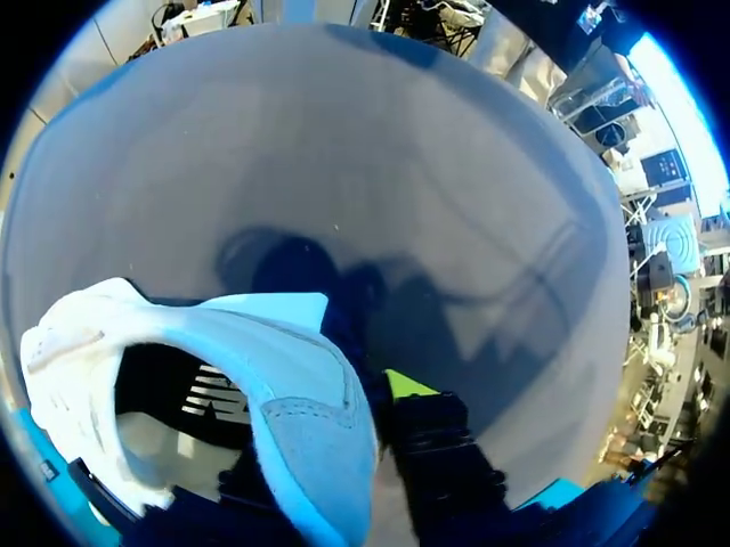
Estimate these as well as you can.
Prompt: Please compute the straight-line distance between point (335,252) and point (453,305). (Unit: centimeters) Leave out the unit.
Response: 9.1

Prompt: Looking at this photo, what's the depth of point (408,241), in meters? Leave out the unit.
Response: 0.161

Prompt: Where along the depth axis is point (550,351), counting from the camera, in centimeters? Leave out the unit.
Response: 19.0

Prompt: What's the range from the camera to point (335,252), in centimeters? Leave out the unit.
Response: 15.0

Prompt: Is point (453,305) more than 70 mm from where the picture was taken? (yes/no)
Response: Yes.

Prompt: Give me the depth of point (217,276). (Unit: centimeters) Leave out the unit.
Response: 13.3

